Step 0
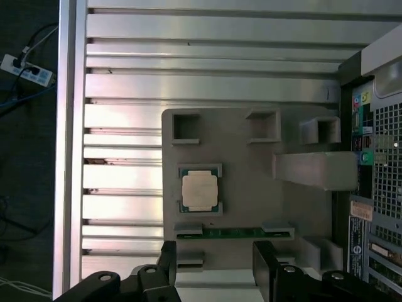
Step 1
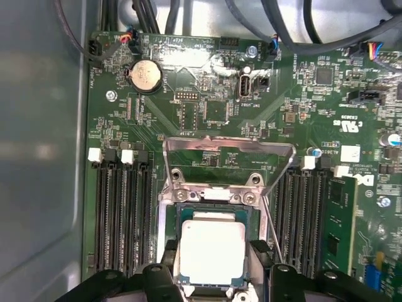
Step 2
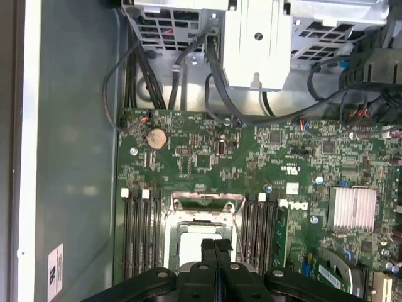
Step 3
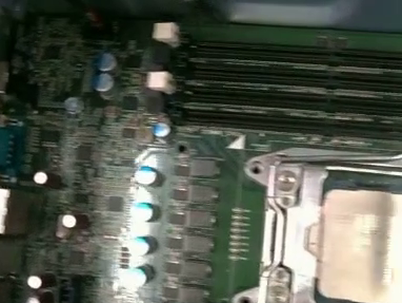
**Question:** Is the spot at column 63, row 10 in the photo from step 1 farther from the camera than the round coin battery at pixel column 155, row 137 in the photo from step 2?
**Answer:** no

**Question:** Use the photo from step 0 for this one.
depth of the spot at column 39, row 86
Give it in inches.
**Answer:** approximately 43.9 inches

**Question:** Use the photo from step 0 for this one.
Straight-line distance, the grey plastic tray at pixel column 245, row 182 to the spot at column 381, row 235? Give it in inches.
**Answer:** approximately 6.1 inches

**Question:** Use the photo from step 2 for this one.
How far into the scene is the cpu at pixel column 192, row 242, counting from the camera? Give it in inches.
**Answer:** approximately 10.2 inches

